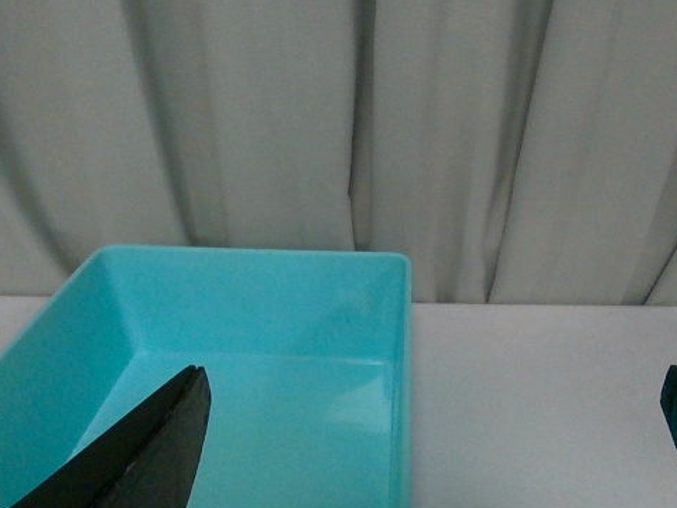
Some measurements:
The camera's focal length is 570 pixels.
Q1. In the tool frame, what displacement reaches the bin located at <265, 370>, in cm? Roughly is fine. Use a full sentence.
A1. It's 10 centimeters to the left, 25 centimeters down and 28 centimeters forward.

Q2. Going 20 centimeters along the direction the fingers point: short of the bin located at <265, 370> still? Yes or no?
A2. yes

